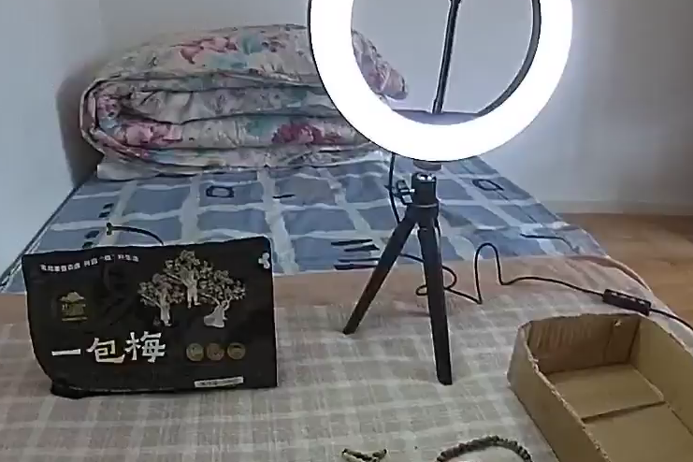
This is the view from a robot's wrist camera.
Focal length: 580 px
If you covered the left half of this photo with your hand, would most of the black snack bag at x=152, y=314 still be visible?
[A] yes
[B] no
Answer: B
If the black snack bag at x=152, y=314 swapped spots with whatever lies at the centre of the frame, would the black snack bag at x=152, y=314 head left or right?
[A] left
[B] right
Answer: B
